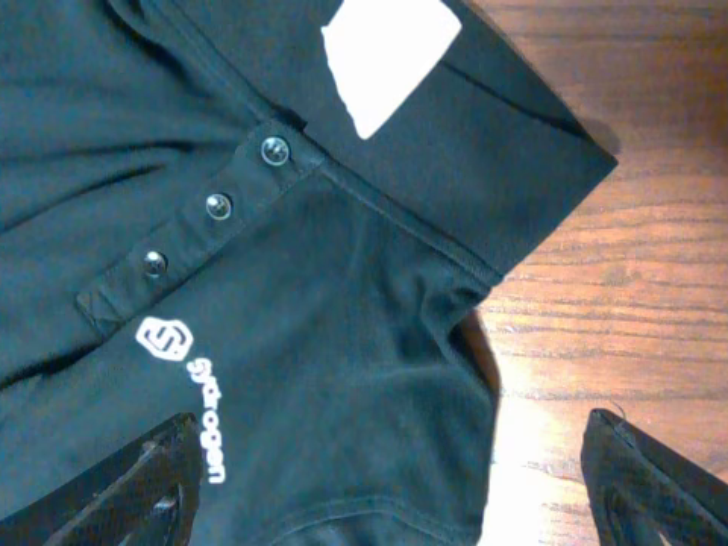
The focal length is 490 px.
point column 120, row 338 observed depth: 23.8 centimeters
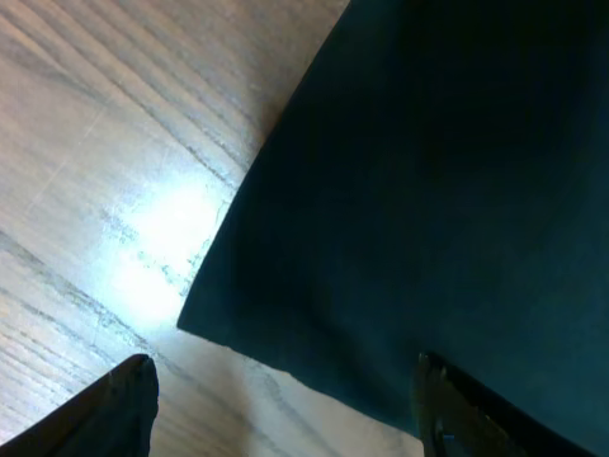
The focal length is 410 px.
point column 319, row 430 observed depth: 17.7 centimeters
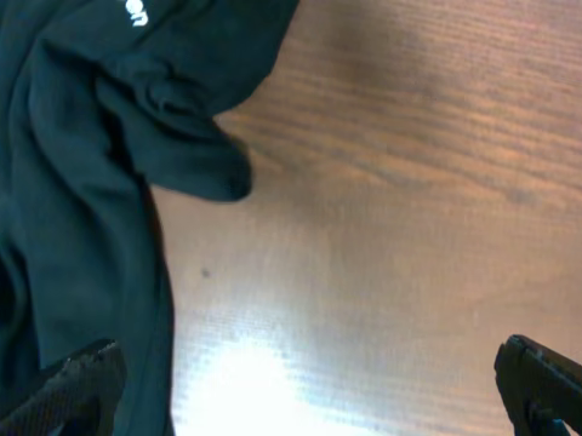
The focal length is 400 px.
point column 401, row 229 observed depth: 27.4 centimeters
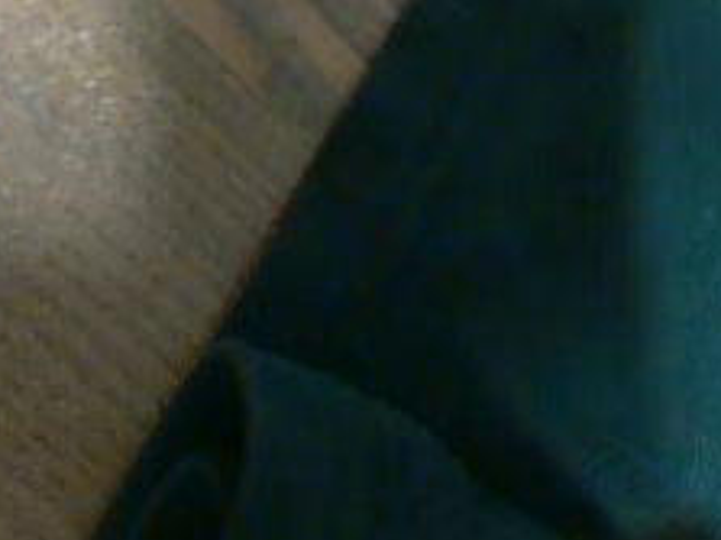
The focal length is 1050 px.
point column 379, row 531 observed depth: 15.7 centimeters
